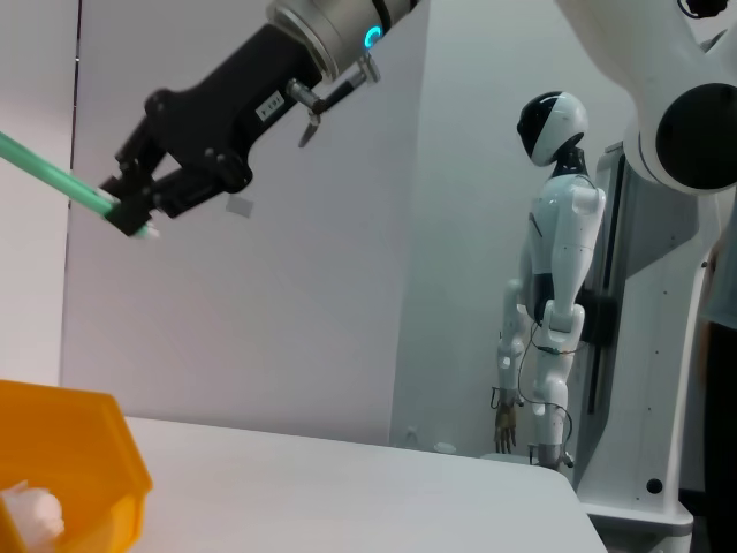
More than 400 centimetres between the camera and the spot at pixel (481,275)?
no
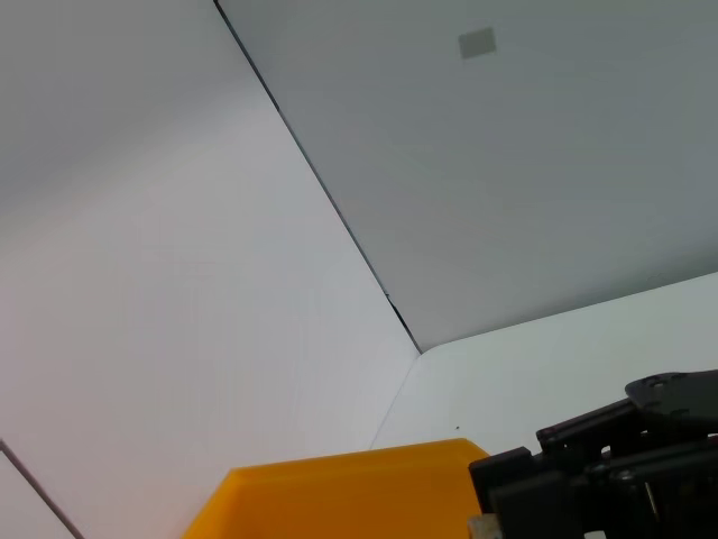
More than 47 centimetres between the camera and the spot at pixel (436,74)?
yes
